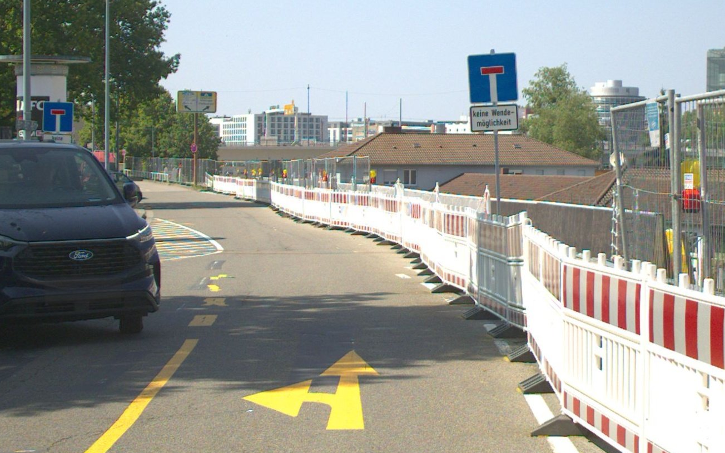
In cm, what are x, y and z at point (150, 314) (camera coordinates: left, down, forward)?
(206, 85, 1860)

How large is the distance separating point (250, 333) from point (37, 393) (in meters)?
4.51

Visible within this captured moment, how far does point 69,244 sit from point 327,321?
327 cm

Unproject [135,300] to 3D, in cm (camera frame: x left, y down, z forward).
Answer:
(215, 70, 1813)

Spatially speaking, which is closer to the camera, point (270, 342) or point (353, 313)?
point (270, 342)

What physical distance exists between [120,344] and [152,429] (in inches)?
234

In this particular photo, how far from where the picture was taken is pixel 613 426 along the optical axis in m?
10.2

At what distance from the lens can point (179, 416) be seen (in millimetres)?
12578

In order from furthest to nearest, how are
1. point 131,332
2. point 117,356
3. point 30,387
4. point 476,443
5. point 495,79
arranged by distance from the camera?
point 495,79
point 131,332
point 117,356
point 30,387
point 476,443

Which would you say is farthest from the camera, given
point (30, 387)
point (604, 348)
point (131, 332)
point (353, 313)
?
point (353, 313)

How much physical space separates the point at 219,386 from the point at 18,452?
3.30m

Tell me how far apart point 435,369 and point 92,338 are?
4560 millimetres

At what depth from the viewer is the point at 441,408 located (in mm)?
12783

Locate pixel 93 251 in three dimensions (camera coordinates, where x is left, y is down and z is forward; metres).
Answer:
(2.52, 0.23, 17.89)

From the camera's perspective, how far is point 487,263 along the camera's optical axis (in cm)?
2142

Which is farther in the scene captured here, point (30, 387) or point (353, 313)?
point (353, 313)

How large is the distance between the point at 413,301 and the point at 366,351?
19.8 feet

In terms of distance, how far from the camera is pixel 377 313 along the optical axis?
821 inches

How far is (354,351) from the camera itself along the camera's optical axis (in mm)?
16869

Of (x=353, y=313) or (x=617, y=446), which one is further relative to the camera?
(x=353, y=313)

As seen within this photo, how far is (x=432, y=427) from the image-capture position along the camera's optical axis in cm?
1180

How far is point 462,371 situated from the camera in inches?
587

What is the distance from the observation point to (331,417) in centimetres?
1240
